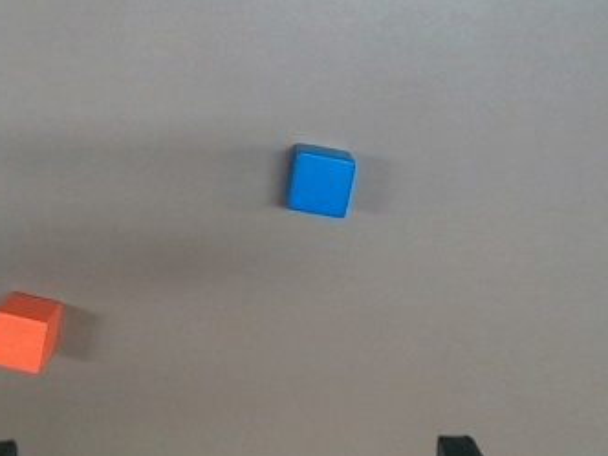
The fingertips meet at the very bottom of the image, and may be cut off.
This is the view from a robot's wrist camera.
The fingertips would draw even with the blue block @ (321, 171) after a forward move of 16.8in.
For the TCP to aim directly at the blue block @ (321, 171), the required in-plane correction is 2.1in to the right and 1.1in up.
